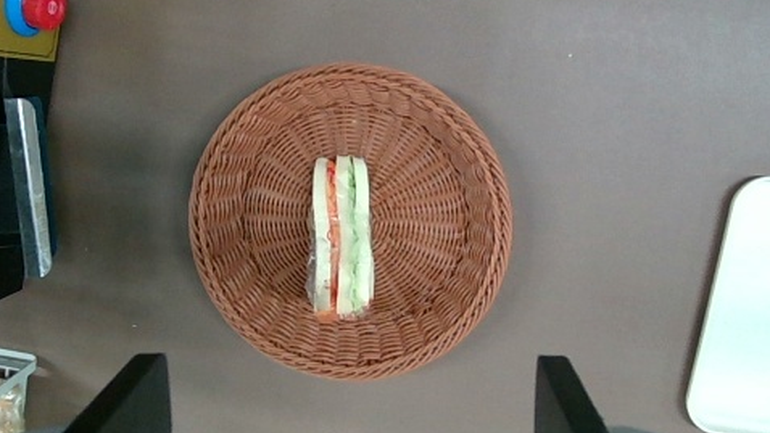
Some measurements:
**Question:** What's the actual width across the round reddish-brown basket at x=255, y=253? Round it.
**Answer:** Somewhere near 12 inches.

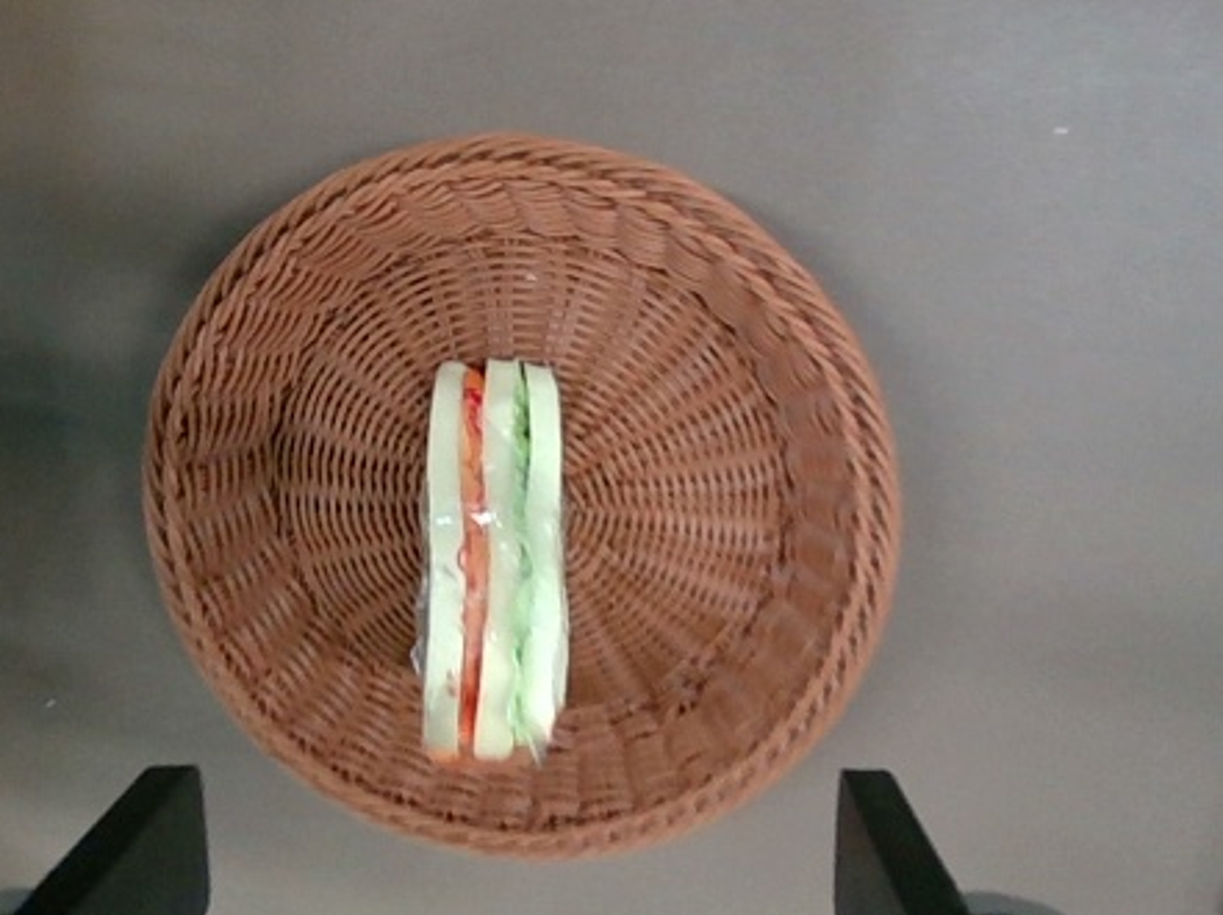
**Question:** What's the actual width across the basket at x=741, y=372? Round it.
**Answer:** Somewhere near 11 inches.

